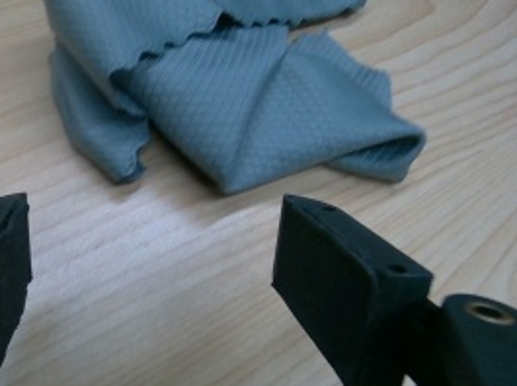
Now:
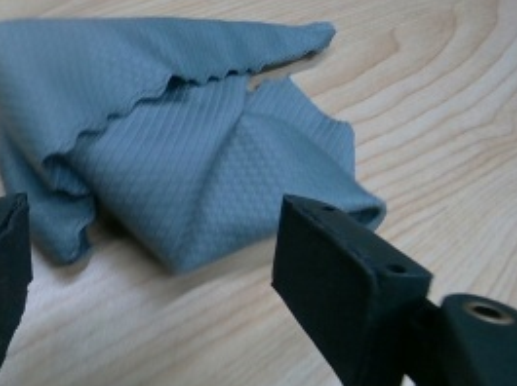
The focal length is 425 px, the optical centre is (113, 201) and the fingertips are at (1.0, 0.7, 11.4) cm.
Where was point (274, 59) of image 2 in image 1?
[312, 13]
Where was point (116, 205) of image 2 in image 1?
[171, 125]
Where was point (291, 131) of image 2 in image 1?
[333, 68]
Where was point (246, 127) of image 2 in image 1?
[290, 63]
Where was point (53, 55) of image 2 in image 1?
out of view
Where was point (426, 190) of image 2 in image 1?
[462, 134]
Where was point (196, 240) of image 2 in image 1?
[243, 163]
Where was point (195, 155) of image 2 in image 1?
[245, 81]
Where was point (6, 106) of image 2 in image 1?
[72, 30]
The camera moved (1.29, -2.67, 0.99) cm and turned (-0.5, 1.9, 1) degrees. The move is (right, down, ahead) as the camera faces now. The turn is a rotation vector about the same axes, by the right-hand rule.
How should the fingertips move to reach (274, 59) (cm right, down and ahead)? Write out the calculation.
Same point in image 1: (312, 13)
Lens distortion: small
With the camera's turn undone = (312, 13) rotated by (0.5, -1.9, -1) degrees = (293, 8)
Shift in y = 8 − 59 = -51 px
Pixels from centre = 8 − 201 = -193 px
Depth = (focal length × move down − pixels from centre × move ahead) ÷ shift = (425 × (-2.67) − (-193) × 0.99) ÷ (-51) = (-1134.75 − (-191.07)) ÷ (-51) = -943.68 ÷ (-51) = 18.5 cm
Right of the camera = (x − centre x) × depth ÷ focal length = (274 − 113) × 18.5 ÷ 425 = 7.0 cm
Down from the camera = (y − centre y) × depth ÷ focal length = (59 − 201) × 18.5 ÷ 425 = -6.2 cm
Offset = (right, down, depth) − fingertips = (7.0, -6.2, 18.5) − (1.0, 0.7, 11.4) = (6.0, -6.9, 7.1) cm
Between the fingers? no
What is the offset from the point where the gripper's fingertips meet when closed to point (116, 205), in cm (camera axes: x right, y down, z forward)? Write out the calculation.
Same point in image 1: (171, 125)
Lens distortion: small
With the camera's turn undone = (171, 125) rotated by (0.5, -1.9, -1) degrees = (155, 121)
Shift in y = 121 − 205 = -84 px
Pixels from centre = 121 − 201 = -80 px
Depth = (focal length × move down − pixels from centre × move ahead) ÷ shift = (425 × (-2.67) − (-80) × 0.99) ÷ (-84) = (-1134.75 − (-79.2)) ÷ (-84) = -1055.55 ÷ (-84) = 12.6 cm
Right of the camera = (x − centre x) × depth ÷ focal length = (116 − 113) × 12.6 ÷ 425 = 0.1 cm
Down from the camera = (y − centre y) × depth ÷ focal length = (205 − 201) × 12.6 ÷ 425 = 0.1 cm
Offset = (right, down, depth) − fingertips = (0.1, 0.1, 12.6) − (1.0, 0.7, 11.4) = (-0.9, -0.6, 1.2) cm
Between the fingers? maybe
